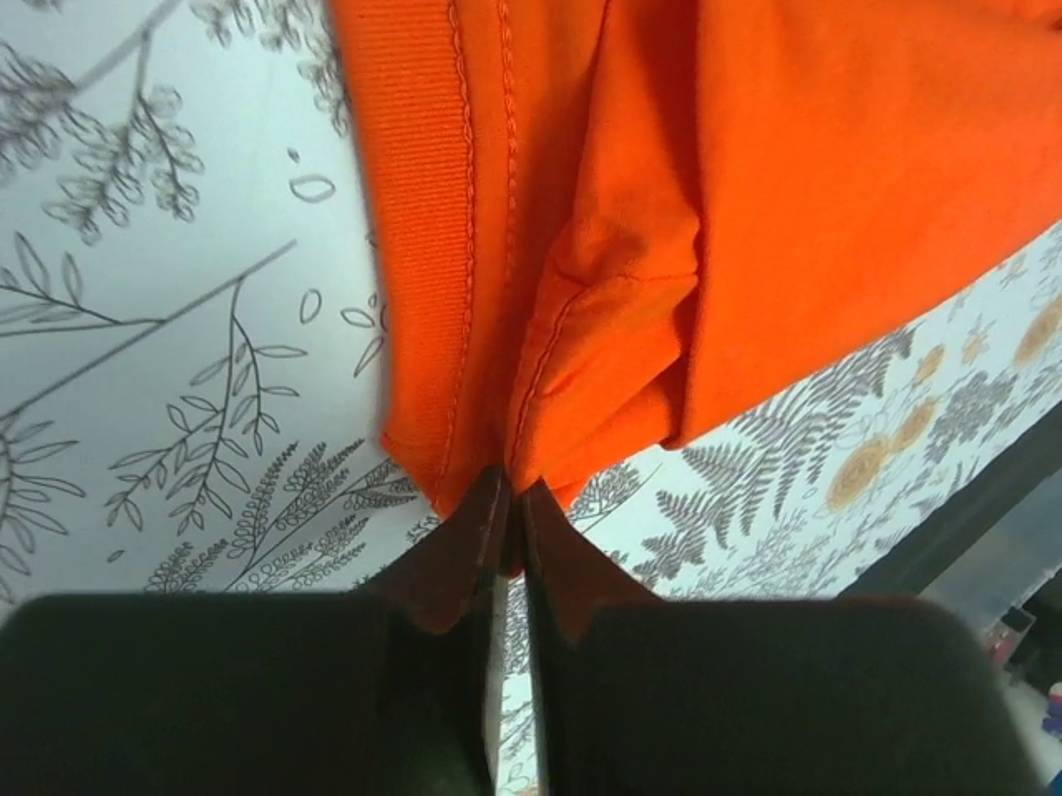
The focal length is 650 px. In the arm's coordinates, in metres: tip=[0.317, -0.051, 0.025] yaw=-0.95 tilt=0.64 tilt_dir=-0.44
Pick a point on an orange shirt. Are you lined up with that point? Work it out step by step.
Orange shirt: pixel (651, 208)
Spot straight below the gripper: (483, 452)
Offset right in the image: about 0.030 m
Offset up in the image: about 0.060 m
Image right, in the arm's axes = (cos(yaw), sin(yaw)) = (cos(-0.95), sin(-0.95)) = (0.582, -0.813)
Image up, in the arm's axes = (-sin(yaw), cos(yaw)) = (0.813, 0.582)
Move = offset right * image right + offset up * image up = 0.030 * (0.582, -0.813) + 0.060 * (0.813, 0.582) = (0.066, 0.011) m
New position = tip + move = (0.317, -0.051) + (0.066, 0.011) = (0.383, -0.040) m
Length of the move = sqrt(0.066^2 + 0.011^2) = 0.067 m
Lined up (within 0.02 m)? 0.067 >= 0.02, so no
